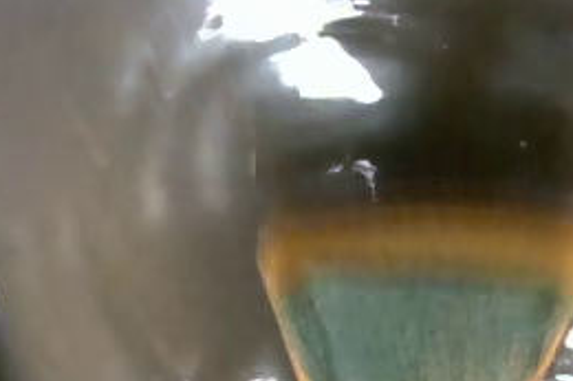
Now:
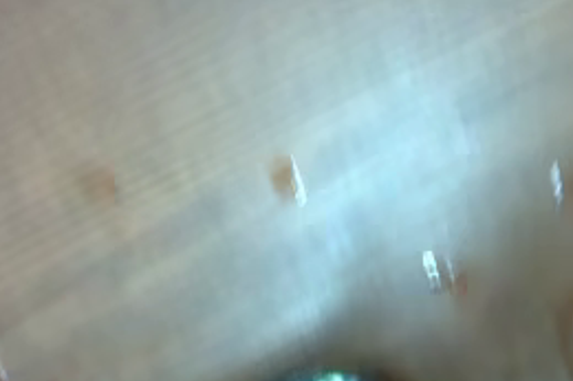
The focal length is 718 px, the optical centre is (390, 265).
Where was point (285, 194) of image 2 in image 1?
out of view
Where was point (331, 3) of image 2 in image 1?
out of view
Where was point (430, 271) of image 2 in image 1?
out of view
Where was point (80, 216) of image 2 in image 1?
out of view
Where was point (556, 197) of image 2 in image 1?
out of view
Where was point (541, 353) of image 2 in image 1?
out of view
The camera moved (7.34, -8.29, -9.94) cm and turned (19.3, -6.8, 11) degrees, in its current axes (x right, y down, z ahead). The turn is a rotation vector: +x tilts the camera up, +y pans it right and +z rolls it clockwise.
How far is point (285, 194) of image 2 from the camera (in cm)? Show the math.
In image 1: out of view, so can't triangulate
Estimated depth ≈ 22.2 cm
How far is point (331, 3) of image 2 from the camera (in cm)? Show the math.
In image 1: out of view, so can't triangulate
Estimated depth ≈ 21.7 cm
